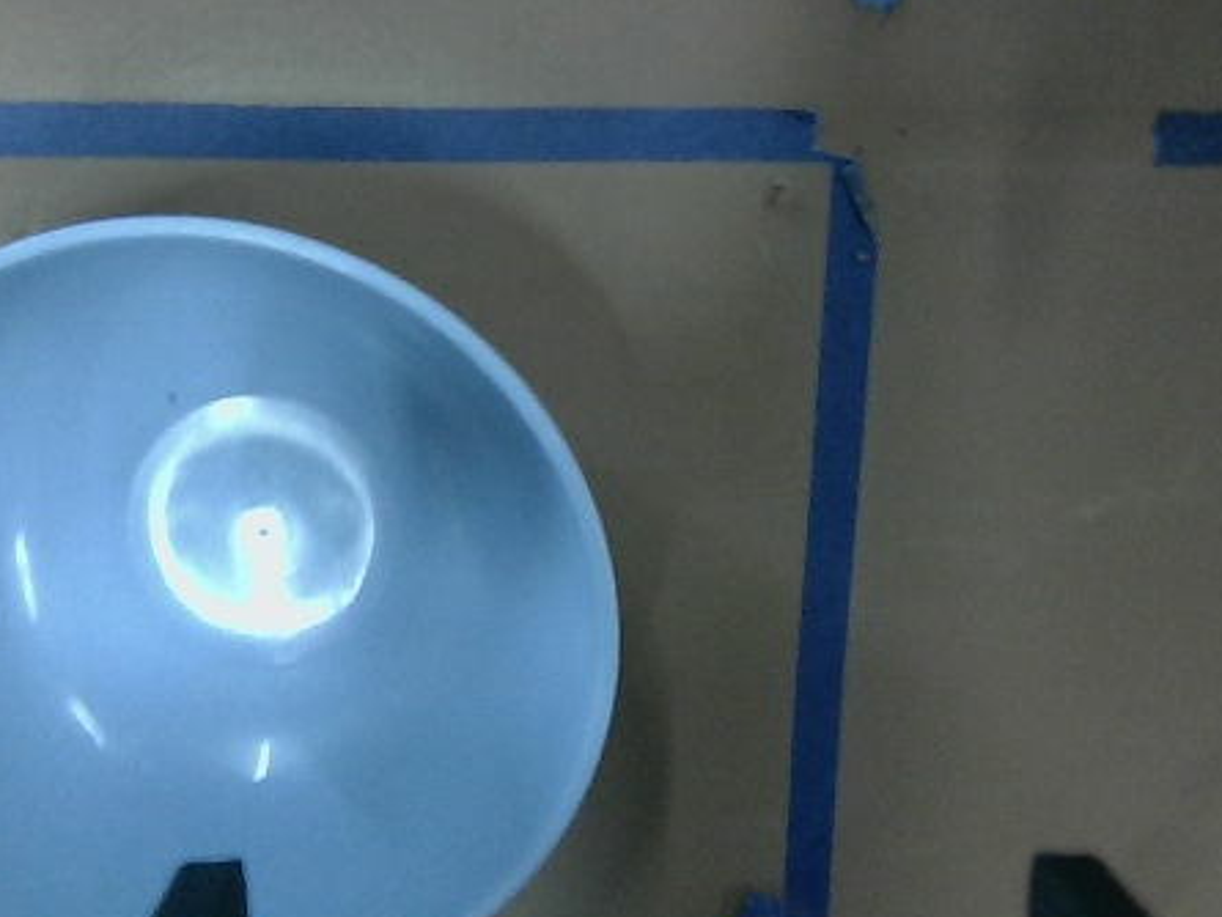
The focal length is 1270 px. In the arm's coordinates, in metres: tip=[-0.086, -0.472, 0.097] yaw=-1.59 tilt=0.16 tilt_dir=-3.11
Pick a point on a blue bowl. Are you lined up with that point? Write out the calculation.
Blue bowl: at (182, 547)
Spot straight below the gripper: (619, 690)
Error right in the image ≈ -0.083 m
Error up in the image ≈ 0.006 m
Image right, in the arm's axes = (cos(yaw), sin(yaw)) = (cos(-1.59), sin(-1.59)) = (-0.019, -1.000)
Image up, in the arm's axes = (-sin(yaw), cos(yaw)) = (1.000, -0.019)
Move = error right × image right + error up × image up = -0.083 × (-0.019, -1.000) + 0.006 × (1.000, -0.019) = (0.008, 0.083) m
New position = tip + move = (-0.086, -0.472) + (0.008, 0.083) = (-0.078, -0.389) m
Distance to move = √(0.008² + 0.083²) = 0.083 m
Lined up (within 0.02 m)? 0.083 ≥ 0.02, so no
